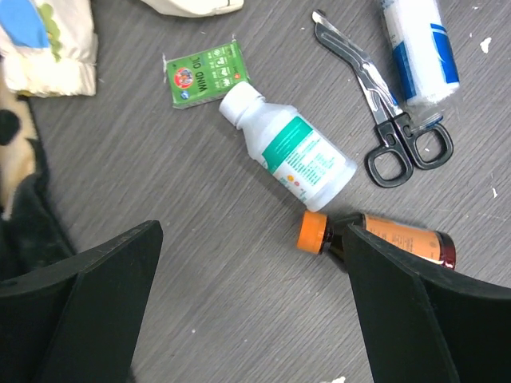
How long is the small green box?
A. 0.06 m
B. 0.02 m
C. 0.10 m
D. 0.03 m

A. 0.06 m

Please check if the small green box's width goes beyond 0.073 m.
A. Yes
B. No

B. No

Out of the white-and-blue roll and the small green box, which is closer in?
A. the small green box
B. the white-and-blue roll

B. the white-and-blue roll

